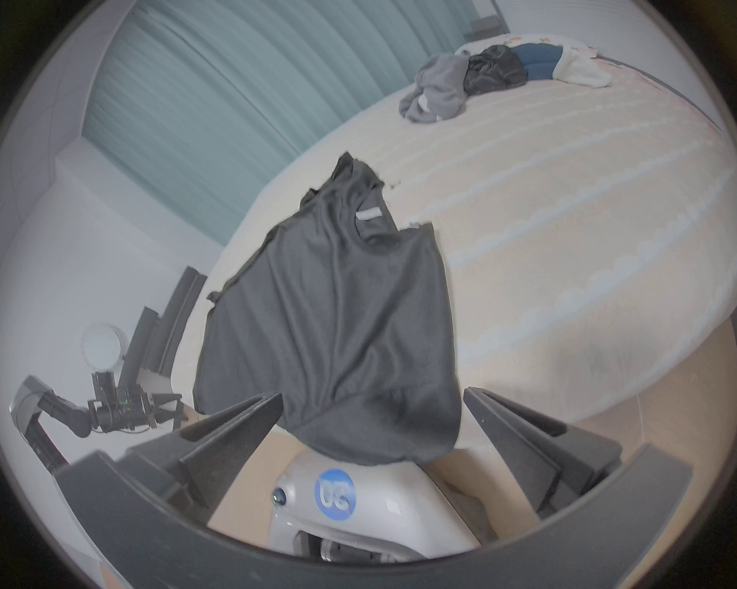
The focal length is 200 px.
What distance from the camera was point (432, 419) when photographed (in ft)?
0.377

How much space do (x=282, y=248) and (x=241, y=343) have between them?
0.197 m

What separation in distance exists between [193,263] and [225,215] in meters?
0.692

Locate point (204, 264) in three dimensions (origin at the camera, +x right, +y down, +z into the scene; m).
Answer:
(-1.972, -0.378, 1.974)

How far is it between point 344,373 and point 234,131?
1976mm

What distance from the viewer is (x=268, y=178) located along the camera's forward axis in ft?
4.978

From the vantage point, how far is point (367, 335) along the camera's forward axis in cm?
16.5

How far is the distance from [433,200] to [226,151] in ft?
6.530

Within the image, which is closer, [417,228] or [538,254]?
[538,254]

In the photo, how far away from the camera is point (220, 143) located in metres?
1.165

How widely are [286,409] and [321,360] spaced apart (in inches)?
2.86

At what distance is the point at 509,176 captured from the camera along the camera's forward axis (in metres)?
0.164

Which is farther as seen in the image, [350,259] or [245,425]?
[350,259]

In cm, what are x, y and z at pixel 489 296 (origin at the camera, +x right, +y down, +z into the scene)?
(8.9, 0.1, 13.1)

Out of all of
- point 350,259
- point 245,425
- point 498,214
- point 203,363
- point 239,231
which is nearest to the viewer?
point 245,425

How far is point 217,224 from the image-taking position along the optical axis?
189.0 cm

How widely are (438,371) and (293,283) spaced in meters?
0.231

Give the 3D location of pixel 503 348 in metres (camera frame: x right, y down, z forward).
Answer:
(0.089, 0.035, 0.111)

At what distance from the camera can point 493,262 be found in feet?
0.459

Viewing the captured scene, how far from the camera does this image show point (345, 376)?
159 mm

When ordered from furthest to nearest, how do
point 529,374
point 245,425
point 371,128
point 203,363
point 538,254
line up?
1. point 371,128
2. point 203,363
3. point 538,254
4. point 529,374
5. point 245,425

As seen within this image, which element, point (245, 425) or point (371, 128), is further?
point (371, 128)

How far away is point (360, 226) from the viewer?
256 millimetres
